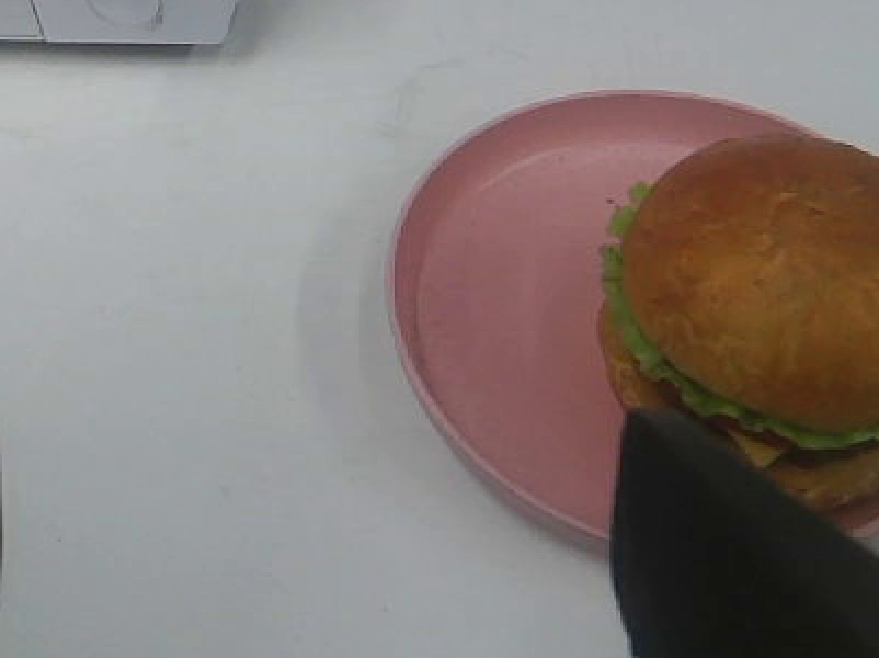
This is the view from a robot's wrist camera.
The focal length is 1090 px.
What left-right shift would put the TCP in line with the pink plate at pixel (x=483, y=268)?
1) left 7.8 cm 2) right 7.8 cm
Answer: 2)
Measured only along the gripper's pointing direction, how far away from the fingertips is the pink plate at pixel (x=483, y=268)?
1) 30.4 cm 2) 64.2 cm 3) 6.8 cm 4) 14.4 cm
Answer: 1)
